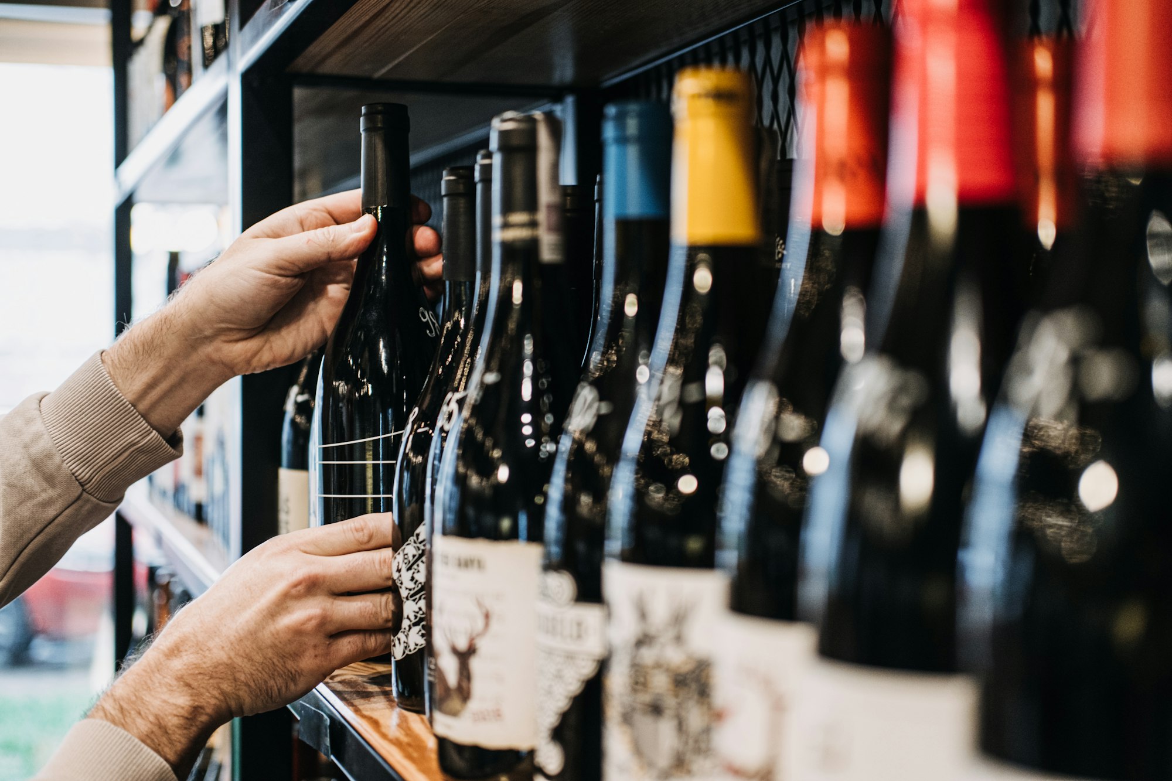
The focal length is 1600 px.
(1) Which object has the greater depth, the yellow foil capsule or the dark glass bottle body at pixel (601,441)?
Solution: the dark glass bottle body
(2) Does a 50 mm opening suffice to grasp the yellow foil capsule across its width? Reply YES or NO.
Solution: YES
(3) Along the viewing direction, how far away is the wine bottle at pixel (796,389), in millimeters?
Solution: 585 mm
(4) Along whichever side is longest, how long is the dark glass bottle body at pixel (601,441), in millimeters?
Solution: 269 mm
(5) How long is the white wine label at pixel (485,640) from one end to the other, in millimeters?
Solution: 86 mm
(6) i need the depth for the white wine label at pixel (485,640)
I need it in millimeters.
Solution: 662 mm
